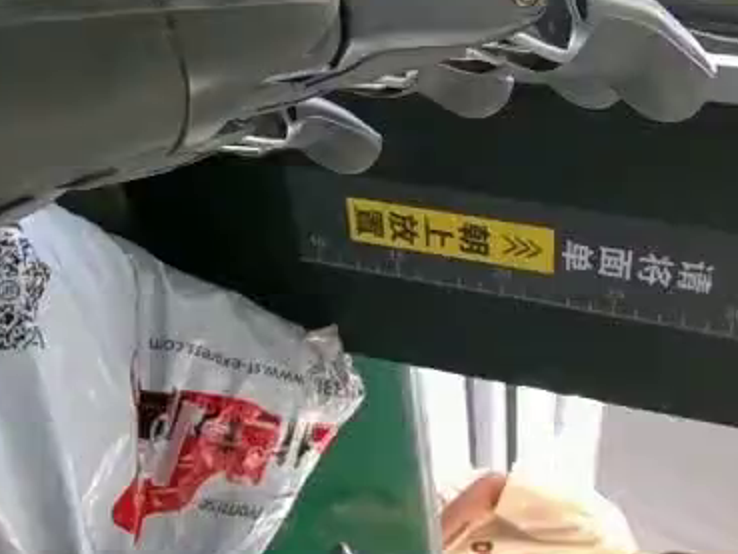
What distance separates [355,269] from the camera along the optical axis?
380 millimetres

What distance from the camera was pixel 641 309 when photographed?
0.331 metres

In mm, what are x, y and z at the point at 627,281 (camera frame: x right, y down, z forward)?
(102, 1, 328)

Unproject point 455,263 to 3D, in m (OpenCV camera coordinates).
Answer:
(0.037, -0.005, 0.358)

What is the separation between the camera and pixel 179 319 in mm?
367

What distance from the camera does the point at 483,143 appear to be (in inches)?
12.85

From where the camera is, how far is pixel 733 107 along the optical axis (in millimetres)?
280

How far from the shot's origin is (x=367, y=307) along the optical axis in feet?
1.275

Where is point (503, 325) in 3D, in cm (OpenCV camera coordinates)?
(5.8, 2.1, 36.2)

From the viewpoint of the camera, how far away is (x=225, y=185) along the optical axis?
1.277 ft

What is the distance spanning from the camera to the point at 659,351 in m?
0.338

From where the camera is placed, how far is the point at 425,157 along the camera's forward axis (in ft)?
1.114
